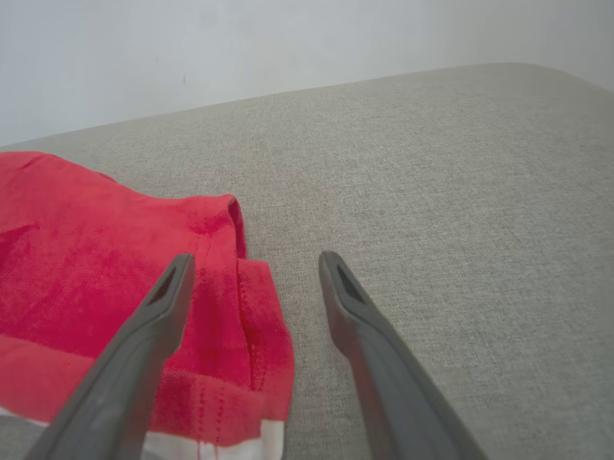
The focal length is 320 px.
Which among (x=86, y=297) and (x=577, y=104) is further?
(x=577, y=104)

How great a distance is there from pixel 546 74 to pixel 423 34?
0.762 feet

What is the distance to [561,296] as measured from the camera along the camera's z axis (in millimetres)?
142

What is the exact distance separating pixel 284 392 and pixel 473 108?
27.8 centimetres

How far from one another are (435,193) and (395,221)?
0.116ft

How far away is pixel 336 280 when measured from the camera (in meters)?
0.096

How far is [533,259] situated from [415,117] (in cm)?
16.1

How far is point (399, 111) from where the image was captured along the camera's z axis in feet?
0.944

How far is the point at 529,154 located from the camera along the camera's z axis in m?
0.223

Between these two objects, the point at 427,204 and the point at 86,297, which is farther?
the point at 427,204

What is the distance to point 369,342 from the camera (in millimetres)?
76

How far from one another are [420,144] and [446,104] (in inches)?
3.32

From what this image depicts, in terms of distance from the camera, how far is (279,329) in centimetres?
13.3

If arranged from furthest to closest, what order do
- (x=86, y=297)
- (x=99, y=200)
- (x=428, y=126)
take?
(x=428, y=126), (x=99, y=200), (x=86, y=297)

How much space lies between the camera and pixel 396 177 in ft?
0.681

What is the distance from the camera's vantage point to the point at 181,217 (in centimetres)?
16.6

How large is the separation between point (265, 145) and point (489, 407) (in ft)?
0.711

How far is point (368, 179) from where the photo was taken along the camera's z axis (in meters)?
0.208

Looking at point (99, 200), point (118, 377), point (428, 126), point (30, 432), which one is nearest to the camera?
point (118, 377)

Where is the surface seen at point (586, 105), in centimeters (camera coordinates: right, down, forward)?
(23.5, -10.5, 28.8)

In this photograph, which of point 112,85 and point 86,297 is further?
point 112,85

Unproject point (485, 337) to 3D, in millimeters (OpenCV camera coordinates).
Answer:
(72, 43, 130)

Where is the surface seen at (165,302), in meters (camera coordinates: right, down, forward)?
(-0.038, 0.020, 0.081)
